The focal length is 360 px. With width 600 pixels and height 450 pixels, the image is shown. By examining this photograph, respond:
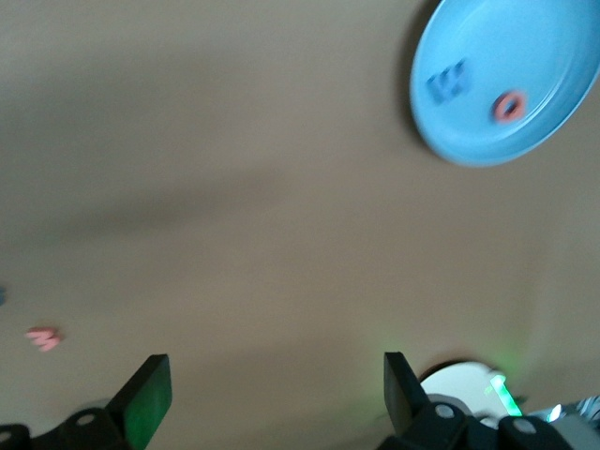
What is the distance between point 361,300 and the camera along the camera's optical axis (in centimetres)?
50.5

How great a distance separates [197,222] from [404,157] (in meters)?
0.241

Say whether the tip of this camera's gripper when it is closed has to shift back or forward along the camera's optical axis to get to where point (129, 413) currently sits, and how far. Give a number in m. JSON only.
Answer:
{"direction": "back", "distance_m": 0.050}

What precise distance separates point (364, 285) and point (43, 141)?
0.395 meters

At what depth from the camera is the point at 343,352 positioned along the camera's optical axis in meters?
0.558

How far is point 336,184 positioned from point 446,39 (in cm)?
17.6

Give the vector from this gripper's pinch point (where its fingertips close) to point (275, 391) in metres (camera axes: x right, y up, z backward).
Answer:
(-0.033, -0.206, -0.417)

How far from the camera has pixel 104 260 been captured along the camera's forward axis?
16.14 inches

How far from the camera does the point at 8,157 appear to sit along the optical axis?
1.108ft

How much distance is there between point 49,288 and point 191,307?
0.532 feet

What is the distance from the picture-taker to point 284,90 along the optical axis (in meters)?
0.346

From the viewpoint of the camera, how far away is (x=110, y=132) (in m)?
0.341

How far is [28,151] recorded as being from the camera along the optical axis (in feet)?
1.109

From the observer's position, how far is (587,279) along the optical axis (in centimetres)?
55.8

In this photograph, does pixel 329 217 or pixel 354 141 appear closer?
pixel 354 141

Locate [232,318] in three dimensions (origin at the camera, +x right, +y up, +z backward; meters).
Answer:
(-0.093, -0.123, -0.485)

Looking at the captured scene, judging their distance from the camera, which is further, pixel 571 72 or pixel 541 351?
pixel 541 351

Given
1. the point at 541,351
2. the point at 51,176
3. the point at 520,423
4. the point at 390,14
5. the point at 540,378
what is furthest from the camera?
the point at 540,378

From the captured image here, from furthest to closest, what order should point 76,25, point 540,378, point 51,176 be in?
point 540,378 > point 51,176 > point 76,25

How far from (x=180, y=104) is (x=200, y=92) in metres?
0.022

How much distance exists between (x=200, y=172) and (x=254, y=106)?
8.9cm

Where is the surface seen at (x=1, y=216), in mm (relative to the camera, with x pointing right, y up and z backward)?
(-306, 11, -365)

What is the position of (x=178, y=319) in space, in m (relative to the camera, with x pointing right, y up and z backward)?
(-0.161, -0.121, -0.471)

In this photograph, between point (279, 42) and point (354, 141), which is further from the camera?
point (354, 141)

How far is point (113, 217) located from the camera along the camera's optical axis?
0.386m

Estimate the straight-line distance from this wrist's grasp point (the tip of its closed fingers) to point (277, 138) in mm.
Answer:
254

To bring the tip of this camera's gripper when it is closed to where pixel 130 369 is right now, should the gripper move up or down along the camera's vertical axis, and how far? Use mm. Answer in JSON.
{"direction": "down", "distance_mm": 141}
